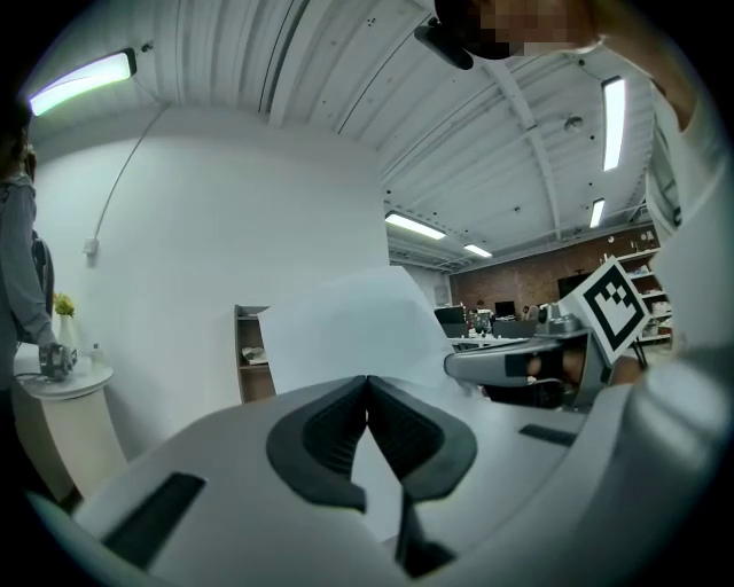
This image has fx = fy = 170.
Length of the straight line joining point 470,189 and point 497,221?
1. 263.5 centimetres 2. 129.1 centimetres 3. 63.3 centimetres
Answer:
2
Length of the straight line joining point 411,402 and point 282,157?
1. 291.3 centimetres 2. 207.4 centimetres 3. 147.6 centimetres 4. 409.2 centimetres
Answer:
3
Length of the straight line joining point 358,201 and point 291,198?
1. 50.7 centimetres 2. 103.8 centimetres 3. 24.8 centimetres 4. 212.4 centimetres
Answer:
1
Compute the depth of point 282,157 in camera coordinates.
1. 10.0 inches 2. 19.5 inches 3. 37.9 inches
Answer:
3
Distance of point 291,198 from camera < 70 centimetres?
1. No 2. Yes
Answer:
1
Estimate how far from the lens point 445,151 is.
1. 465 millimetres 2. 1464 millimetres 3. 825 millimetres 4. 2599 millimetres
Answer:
2
